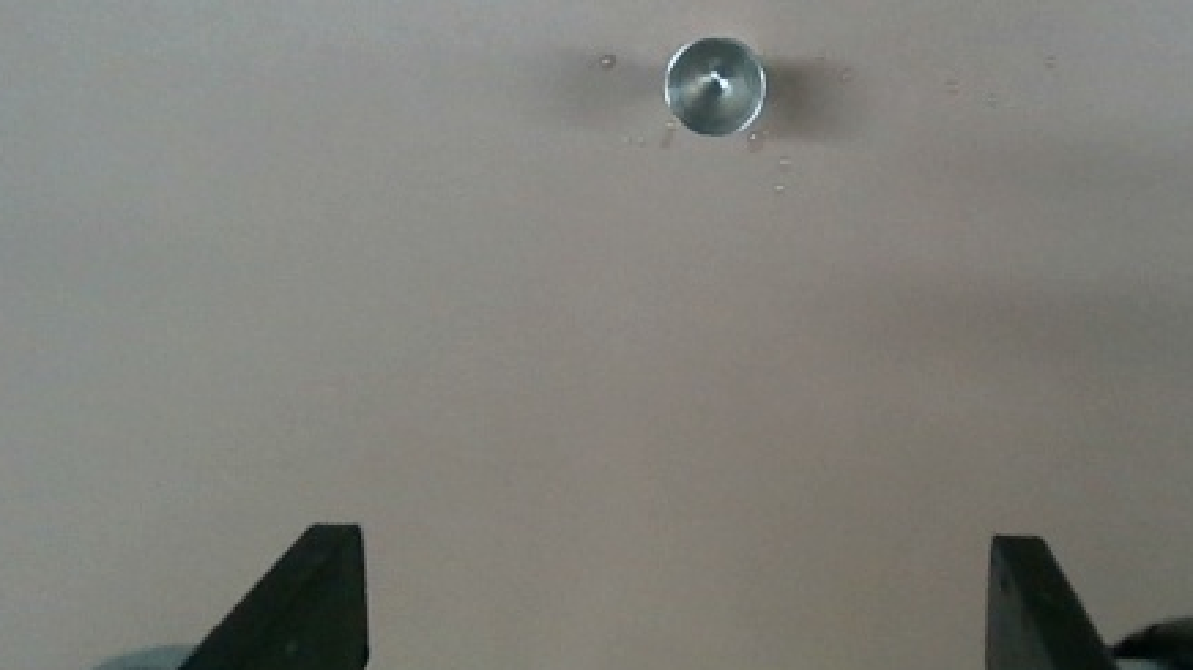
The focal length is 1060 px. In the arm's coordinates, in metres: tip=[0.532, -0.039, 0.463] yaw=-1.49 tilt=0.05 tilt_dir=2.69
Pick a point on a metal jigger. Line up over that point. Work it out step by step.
Metal jigger: pixel (715, 80)
Where the gripper would land: (748, 185)
Error right in the picture ~ -0.017 m
Error up in the picture ~ 0.065 m
Picture right, in the arm's axes = (cos(yaw), sin(yaw)) = (cos(-1.49), sin(-1.49)) = (0.081, -0.997)
Picture up, in the arm's axes = (-sin(yaw), cos(yaw)) = (0.997, 0.081)
Move = error right * picture right + error up * picture up = -0.017 * (0.081, -0.997) + 0.065 * (0.997, 0.081) = (0.063, 0.022) m
Target = tip + move = (0.532, -0.039) + (0.063, 0.022) = (0.595, -0.017) m
Distance to move = sqrt(0.063**2 + 0.022**2) = 0.067 m
Already lined up (within 0.02 m)? 0.067 >= 0.02, so no
